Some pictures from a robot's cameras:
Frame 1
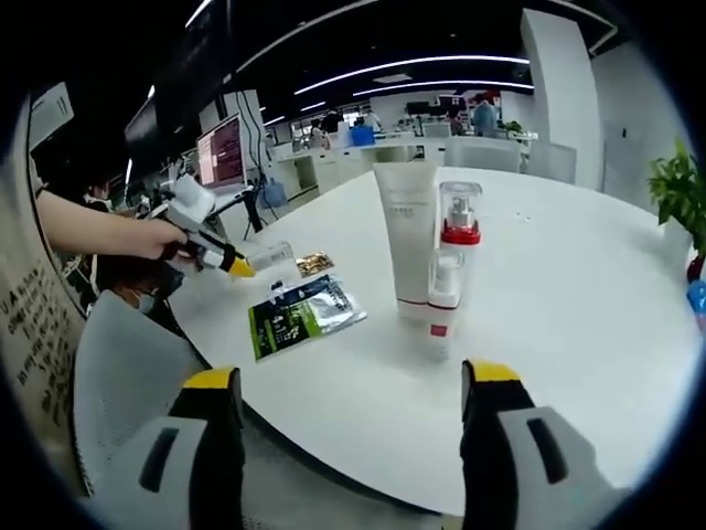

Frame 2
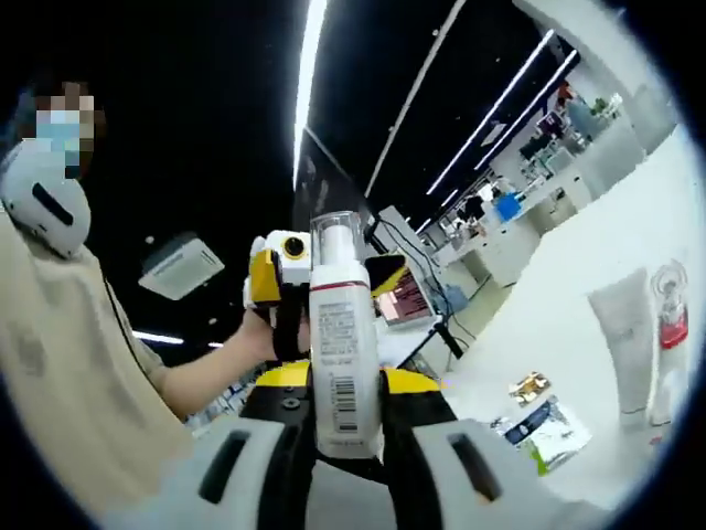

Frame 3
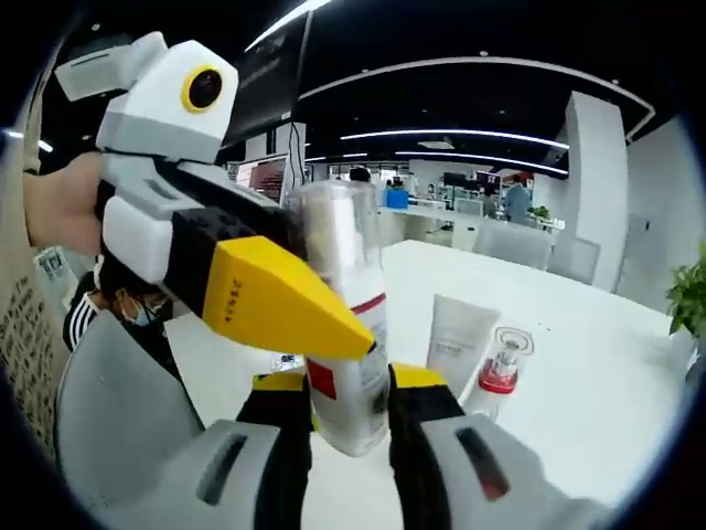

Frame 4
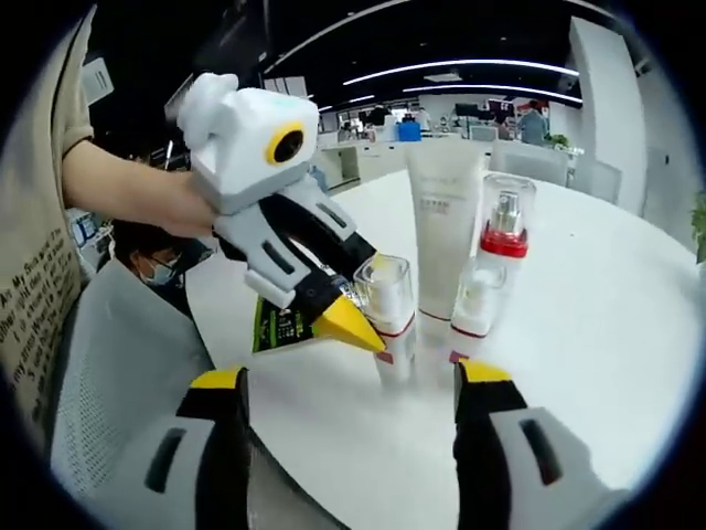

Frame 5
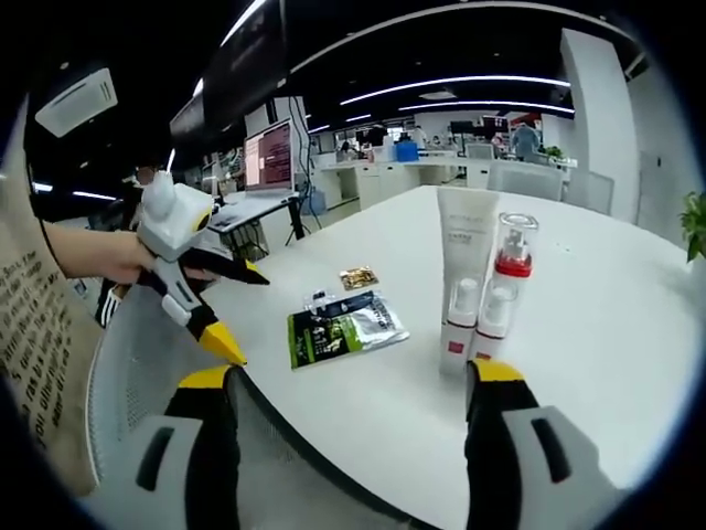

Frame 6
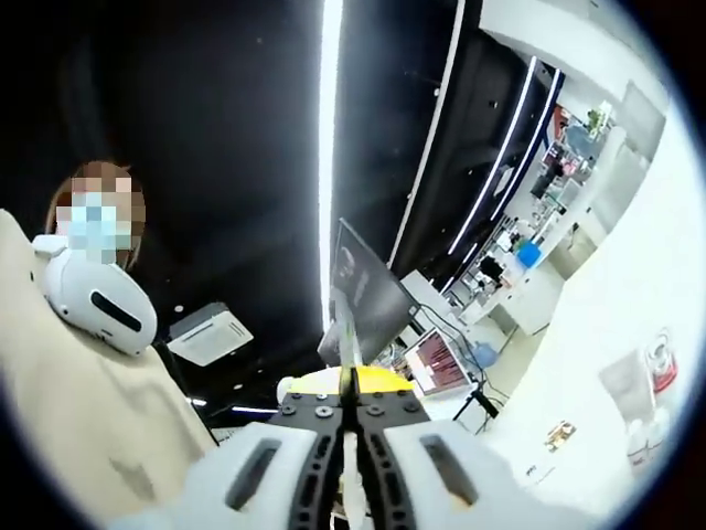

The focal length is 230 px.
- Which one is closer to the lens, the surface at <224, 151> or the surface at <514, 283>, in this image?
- the surface at <224, 151>
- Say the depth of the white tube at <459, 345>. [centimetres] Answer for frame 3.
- 18 cm
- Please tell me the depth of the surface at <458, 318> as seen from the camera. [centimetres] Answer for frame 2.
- 295 cm
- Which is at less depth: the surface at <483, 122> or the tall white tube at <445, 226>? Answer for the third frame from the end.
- the tall white tube at <445, 226>
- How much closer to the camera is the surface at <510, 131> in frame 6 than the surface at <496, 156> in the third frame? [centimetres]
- 118 cm
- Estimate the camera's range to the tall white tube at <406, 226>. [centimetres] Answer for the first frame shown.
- 22 cm
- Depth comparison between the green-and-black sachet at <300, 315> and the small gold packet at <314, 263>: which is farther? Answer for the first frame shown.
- the small gold packet
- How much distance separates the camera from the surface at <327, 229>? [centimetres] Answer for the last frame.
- 215 cm
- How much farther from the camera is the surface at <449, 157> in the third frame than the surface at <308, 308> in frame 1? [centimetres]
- 448 cm
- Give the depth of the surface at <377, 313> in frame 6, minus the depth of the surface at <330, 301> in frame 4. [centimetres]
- 57 cm
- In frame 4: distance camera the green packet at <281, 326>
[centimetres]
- 28 cm
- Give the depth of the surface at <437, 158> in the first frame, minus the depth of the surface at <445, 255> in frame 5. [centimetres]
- 181 cm
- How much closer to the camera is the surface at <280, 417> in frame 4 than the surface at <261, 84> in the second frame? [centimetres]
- 119 cm
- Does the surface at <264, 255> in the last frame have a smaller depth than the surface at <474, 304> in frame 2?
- yes
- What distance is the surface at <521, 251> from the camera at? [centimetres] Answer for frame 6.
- 230 cm
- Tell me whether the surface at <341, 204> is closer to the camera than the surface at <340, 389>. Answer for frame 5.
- no
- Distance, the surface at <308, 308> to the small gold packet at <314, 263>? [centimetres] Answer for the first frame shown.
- 13 cm
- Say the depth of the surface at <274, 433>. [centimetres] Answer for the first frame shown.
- 18 cm
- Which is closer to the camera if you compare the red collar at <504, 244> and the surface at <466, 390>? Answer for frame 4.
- the surface at <466, 390>
